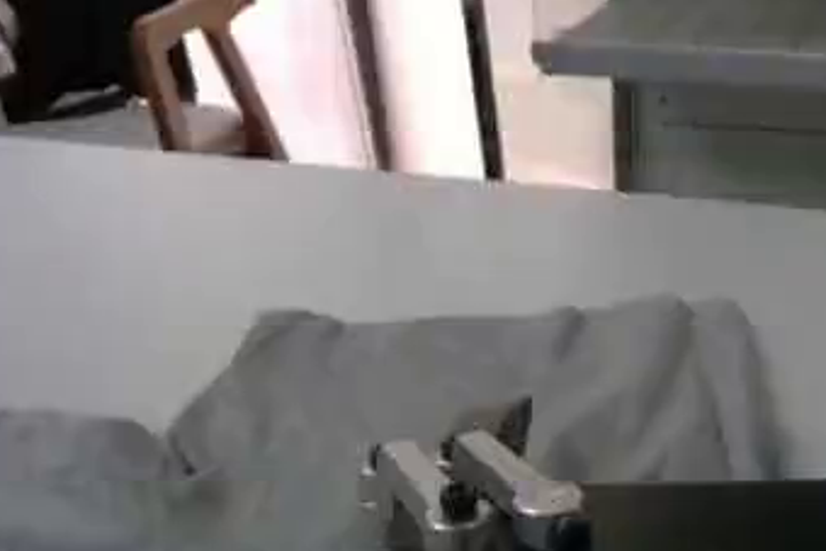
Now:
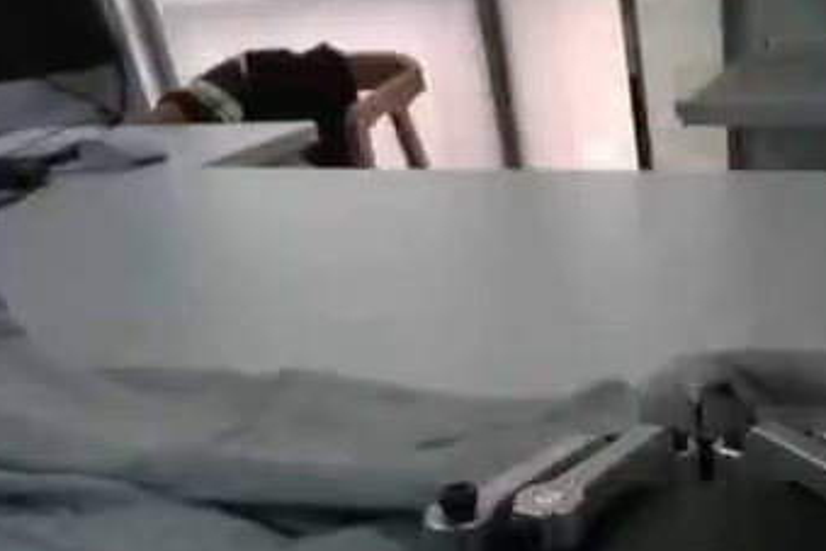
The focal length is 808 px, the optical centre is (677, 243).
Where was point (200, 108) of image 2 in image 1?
out of view
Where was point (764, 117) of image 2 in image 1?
[651, 69]
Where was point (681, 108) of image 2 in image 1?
[543, 53]
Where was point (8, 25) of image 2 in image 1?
out of view
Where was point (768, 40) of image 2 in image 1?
out of view
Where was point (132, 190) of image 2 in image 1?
out of view
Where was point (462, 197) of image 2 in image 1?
[88, 207]
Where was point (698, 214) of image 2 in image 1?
[434, 279]
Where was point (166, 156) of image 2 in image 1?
out of view
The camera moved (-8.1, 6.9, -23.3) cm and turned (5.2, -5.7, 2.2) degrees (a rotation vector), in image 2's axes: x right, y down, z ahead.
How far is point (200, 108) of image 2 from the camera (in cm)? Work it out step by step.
Match in image 1: out of view, so can't triangulate
Depth ≈ 182.3 cm
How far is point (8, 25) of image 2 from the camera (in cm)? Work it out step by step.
Match in image 1: out of view, so can't triangulate
Depth ≈ 103.9 cm
